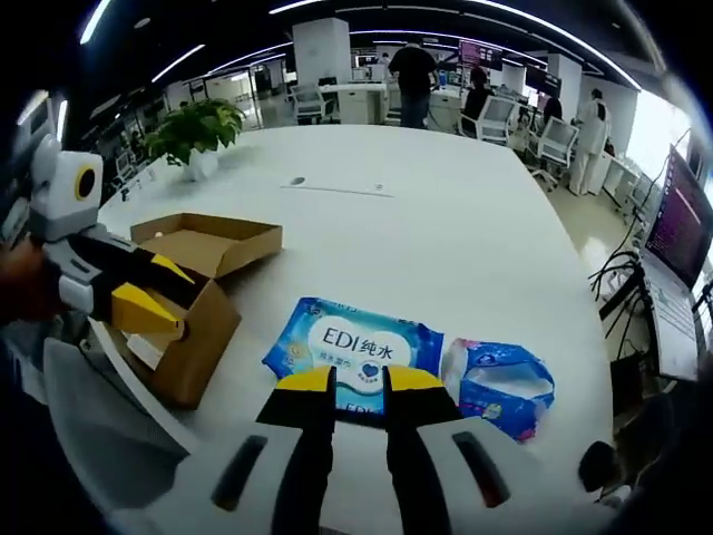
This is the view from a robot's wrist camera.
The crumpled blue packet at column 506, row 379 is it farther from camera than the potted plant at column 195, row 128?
No

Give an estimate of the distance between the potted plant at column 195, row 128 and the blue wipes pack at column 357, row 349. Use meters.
Just about 0.797 m.

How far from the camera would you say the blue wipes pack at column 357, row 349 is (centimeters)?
Depth: 23.2 cm.

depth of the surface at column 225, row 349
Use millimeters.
Maybe 270 mm.

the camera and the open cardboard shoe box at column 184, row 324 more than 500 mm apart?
No

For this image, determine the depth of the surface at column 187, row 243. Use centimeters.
Looks like 35.3 cm.

